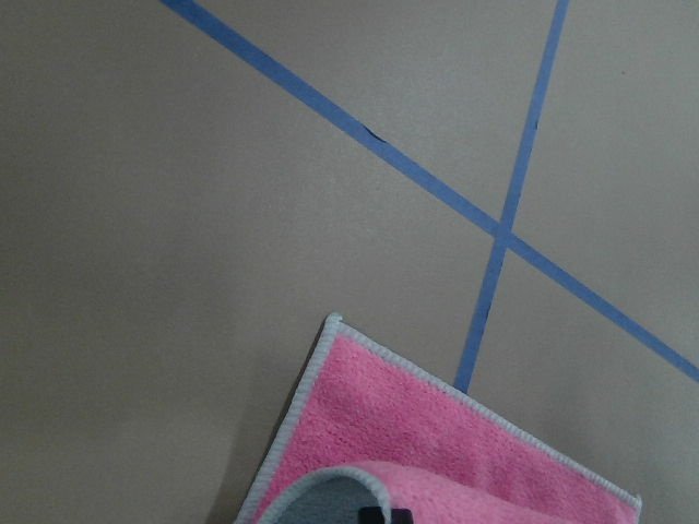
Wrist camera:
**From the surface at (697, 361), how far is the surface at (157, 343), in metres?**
0.380m

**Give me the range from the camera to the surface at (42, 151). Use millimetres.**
185mm

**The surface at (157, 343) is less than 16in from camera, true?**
Yep

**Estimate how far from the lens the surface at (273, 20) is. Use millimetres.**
241mm

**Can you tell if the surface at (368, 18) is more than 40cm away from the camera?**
Nope

